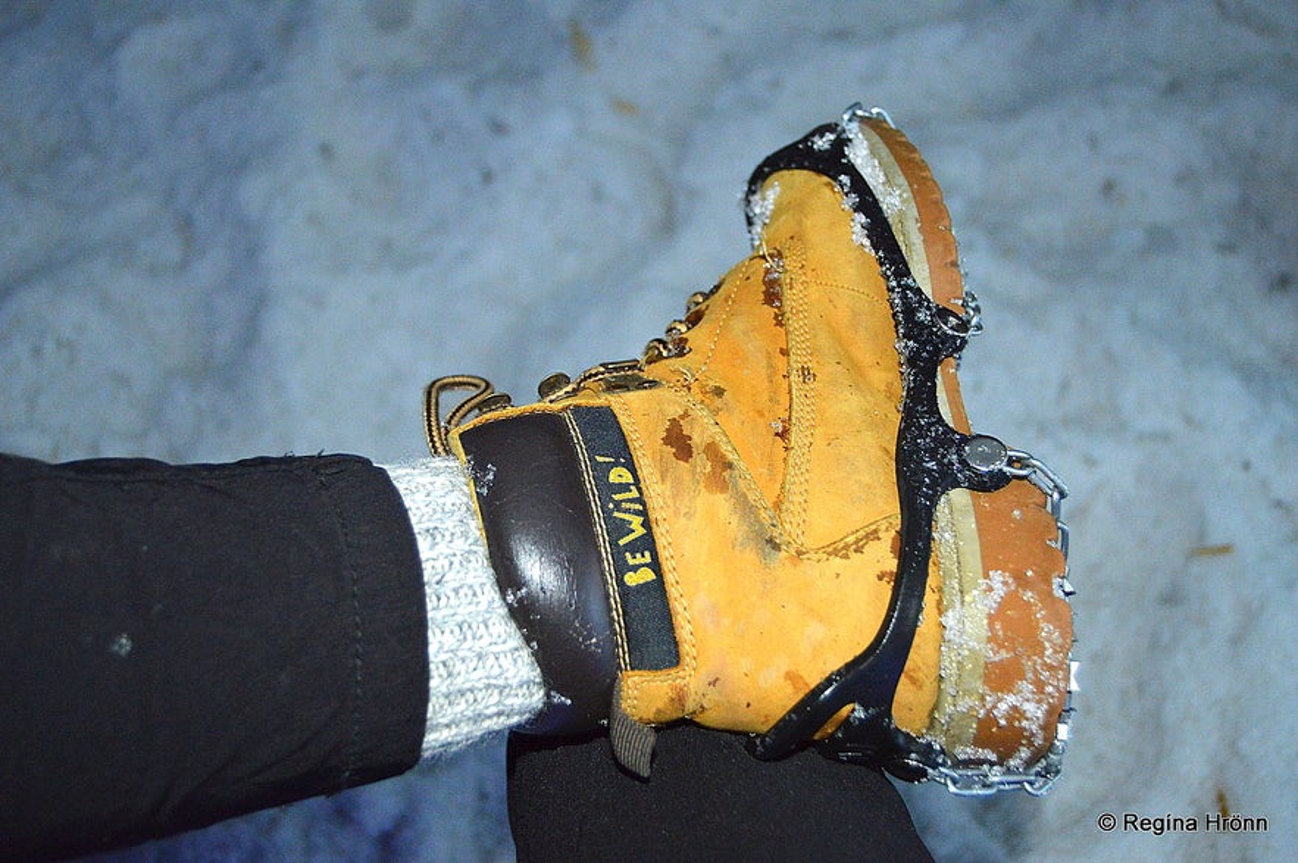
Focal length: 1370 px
[request] I'm trying to figure out if the black rubber crampon harness or the point at <1087, 430> is closer to the camera. Which?
[reply] That would be the black rubber crampon harness.
[request] please estimate depth for the boot sole
[reply] The boot sole sits about 0.576 metres away.
[request] If I drew a straight line from the black rubber crampon harness @ <919, 500> to the metal crampon chain @ <1060, 744>, how long would it be?
[reply] Looks like 0.115 metres.
[request] farther from camera: the point at <243, 584> or the metal crampon chain @ <1060, 744>?
[reply] The metal crampon chain @ <1060, 744> is the farther one.
[request] In this picture, how far from the camera is the point at <1098, 597>?
[reply] Estimated at 0.728 metres.
[request] in the picture how much farther away the yellow leather hiking boot @ <791, 500> is than the point at <257, 613>
[reply] By about 0.098 metres.
